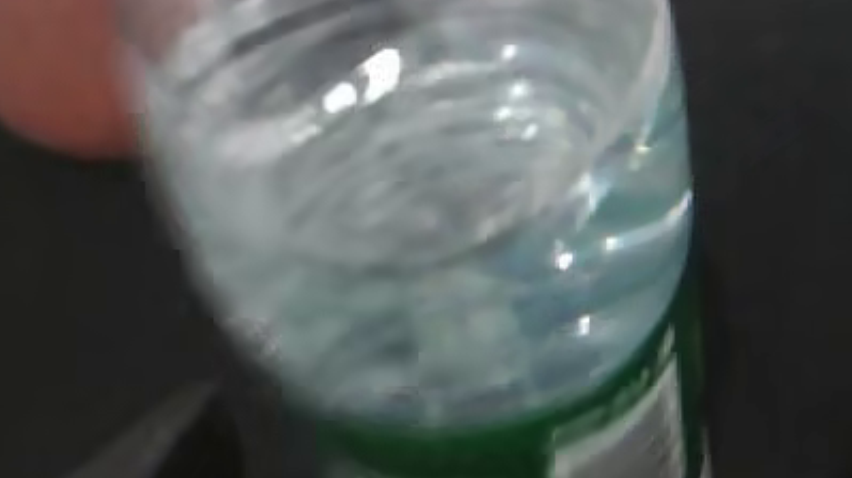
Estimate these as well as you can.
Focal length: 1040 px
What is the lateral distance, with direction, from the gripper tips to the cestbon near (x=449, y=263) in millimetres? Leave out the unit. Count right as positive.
-10
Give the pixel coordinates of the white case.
not found
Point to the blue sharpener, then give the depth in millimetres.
not visible
